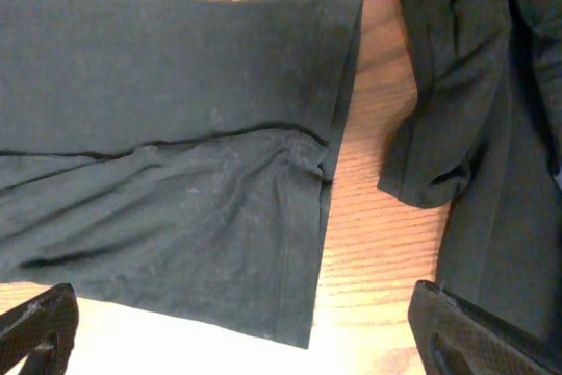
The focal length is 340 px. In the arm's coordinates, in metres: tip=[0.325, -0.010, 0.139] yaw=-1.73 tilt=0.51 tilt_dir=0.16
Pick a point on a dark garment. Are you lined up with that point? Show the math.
Dark garment: at (129, 121)
Where the gripper would land: (277, 246)
Error right in the image ~ -0.116 m
Error up in the image ~ 0.095 m
Image right, in the arm's axes = (cos(yaw), sin(yaw)) = (cos(-1.73), sin(-1.73)) = (-0.159, -0.987)
Image up, in the arm's axes = (-sin(yaw), cos(yaw)) = (0.987, -0.159)
Move = error right * image right + error up * image up = -0.116 * (-0.159, -0.987) + 0.095 * (0.987, -0.159) = (0.112, 0.099) m
Goal = tip + move = (0.325, -0.010) + (0.112, 0.099) = (0.437, 0.089) m
Length of the move = sqrt(0.112**2 + 0.099**2) = 0.149 m
Lined up (within 0.02 m)? 0.149 >= 0.02, so no
